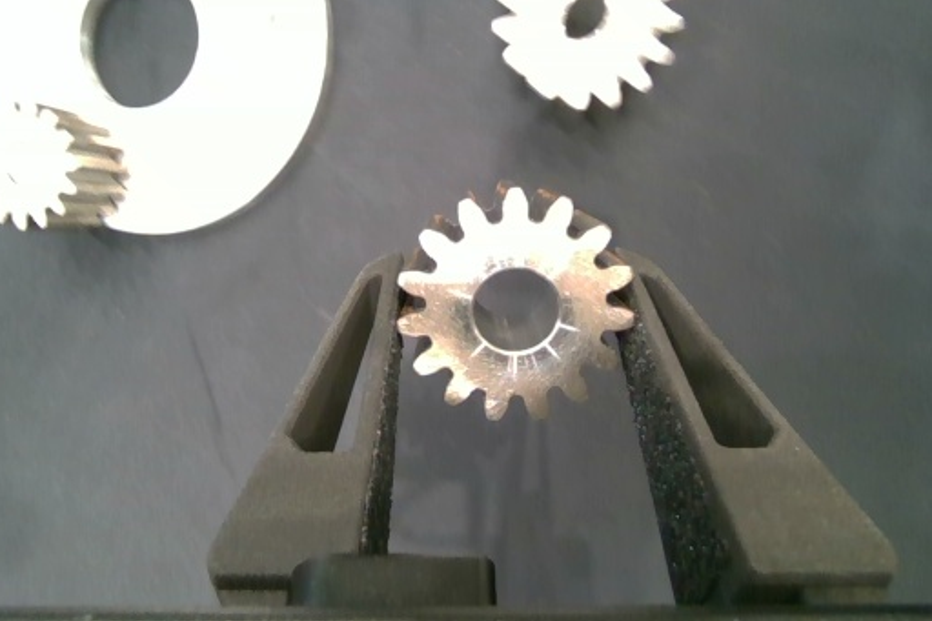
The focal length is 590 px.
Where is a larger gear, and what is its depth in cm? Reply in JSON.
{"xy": [525, 244], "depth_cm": 10.2}
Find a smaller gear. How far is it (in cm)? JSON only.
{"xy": [48, 172], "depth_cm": 19.2}
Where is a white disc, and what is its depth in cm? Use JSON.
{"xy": [210, 142], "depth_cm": 21.3}
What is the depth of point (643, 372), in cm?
9.8
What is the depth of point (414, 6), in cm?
20.4
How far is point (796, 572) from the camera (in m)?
0.06
